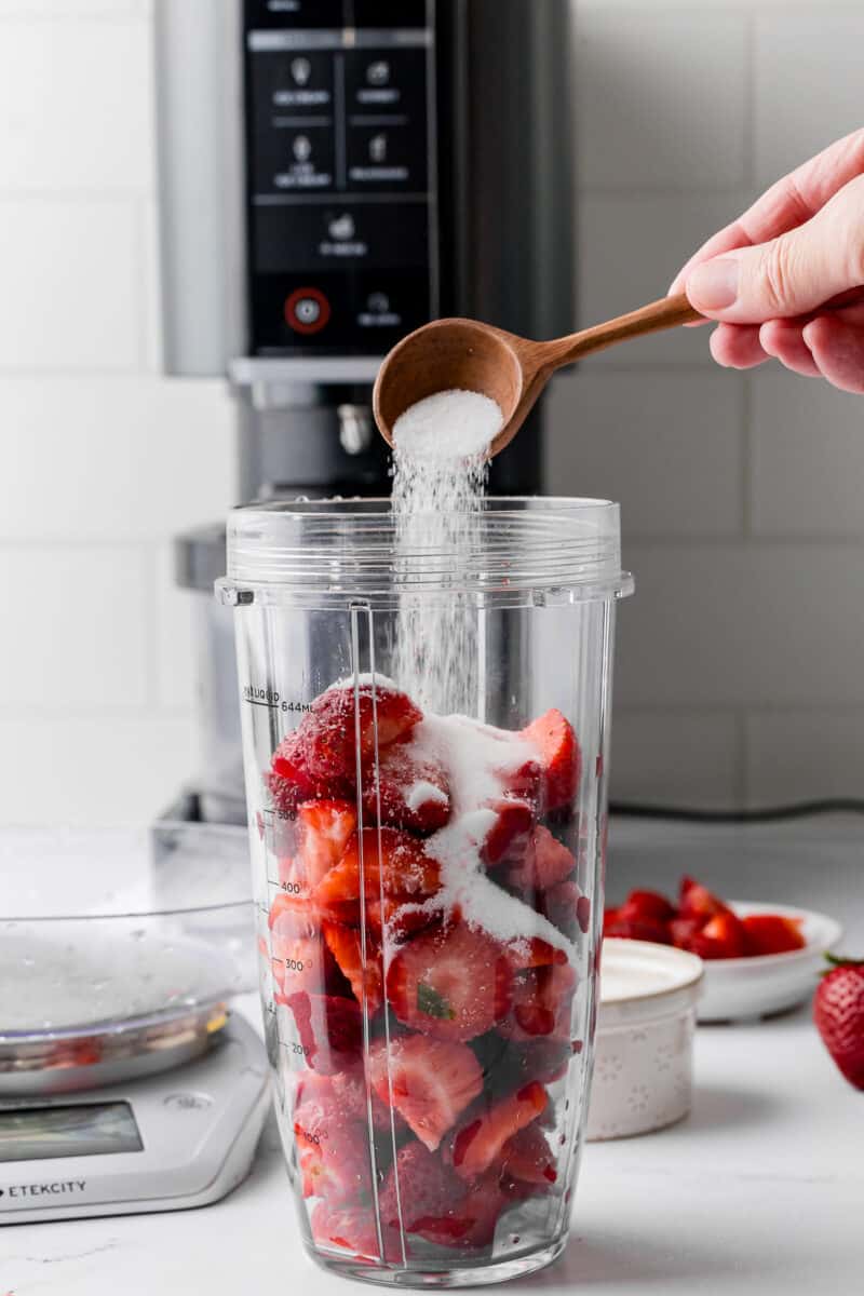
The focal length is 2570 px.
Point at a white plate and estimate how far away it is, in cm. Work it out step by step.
Location: (768, 970)
Edge pixels: (699, 1017), (838, 922)
Size in pixels = √((838 − 699)² + (1017 − 922)²) = 168 px
Real size ≈ 5.4 cm
Distance = focal length × real size / size in pixels = 2570 × 5.4 / 168 = 82.6 cm
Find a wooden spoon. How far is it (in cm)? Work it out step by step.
Location: (500, 363)
Edge pixels: (374, 394), (700, 316)
Size in pixels = √((700 − 374)² + (394 − 316)²) = 335 px
Real size ≈ 9.3 cm
Distance = focal length × real size / size in pixels = 2570 × 9.3 / 335 = 71.3 cm
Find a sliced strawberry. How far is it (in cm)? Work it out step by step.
Location: (378, 873)
Edge pixels: (312, 895), (430, 855)
Size in pixels = √((430 − 312)² + (895 − 855)²) = 125 px
Real size ≈ 3.0 cm
Distance = focal length × real size / size in pixels = 2570 × 3.0 / 125 = 61.7 cm
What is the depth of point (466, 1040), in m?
0.627
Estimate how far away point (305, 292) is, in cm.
93.9
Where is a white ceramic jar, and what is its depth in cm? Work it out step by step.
Location: (644, 1038)
Edge pixels: (631, 1134), (655, 945)
Size in pixels = √((655 − 631)² + (1134 − 945)²) = 191 px
Real size ≈ 5.4 cm
Distance = focal length × real size / size in pixels = 2570 × 5.4 / 191 = 72.7 cm
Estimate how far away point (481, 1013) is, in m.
0.625
